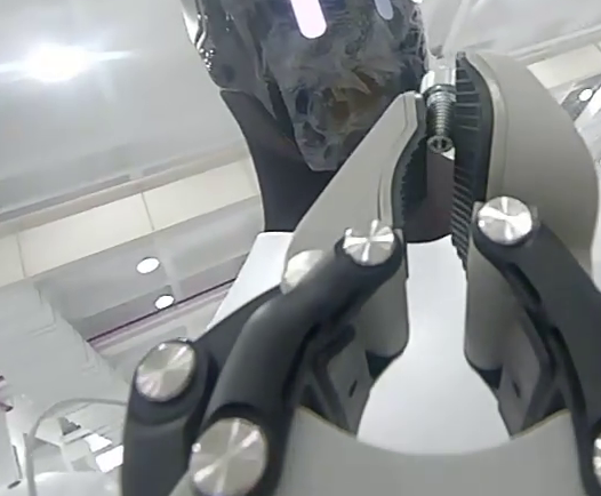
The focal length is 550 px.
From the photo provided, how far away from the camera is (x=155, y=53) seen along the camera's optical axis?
376.3 centimetres

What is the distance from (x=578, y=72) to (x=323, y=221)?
5.970m

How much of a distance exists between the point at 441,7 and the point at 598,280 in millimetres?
4395

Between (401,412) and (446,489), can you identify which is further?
(401,412)

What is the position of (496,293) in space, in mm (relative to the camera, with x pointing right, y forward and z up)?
(32, 88, -8)

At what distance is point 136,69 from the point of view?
12.590ft

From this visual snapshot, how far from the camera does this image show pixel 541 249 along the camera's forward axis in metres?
0.083

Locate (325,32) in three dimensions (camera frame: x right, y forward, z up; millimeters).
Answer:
(14, 308, 123)

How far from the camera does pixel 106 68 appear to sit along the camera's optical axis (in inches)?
148.00

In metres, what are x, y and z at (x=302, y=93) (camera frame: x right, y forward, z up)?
(0.002, 0.321, 0.089)

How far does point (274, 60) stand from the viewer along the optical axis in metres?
0.315

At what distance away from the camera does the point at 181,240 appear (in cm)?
483.5

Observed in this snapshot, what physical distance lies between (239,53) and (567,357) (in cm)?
28.9

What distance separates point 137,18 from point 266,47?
3591 millimetres

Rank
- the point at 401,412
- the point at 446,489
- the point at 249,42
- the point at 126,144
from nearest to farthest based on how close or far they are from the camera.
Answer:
1. the point at 446,489
2. the point at 401,412
3. the point at 249,42
4. the point at 126,144

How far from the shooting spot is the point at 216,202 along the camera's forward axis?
14.868ft

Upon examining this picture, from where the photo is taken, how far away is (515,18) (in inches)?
178.50

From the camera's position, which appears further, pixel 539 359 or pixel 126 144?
pixel 126 144

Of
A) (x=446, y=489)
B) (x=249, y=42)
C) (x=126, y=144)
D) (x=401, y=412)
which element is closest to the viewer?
(x=446, y=489)

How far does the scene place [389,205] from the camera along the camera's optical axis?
0.099 metres

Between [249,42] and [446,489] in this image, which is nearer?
[446,489]

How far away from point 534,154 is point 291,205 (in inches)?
11.04
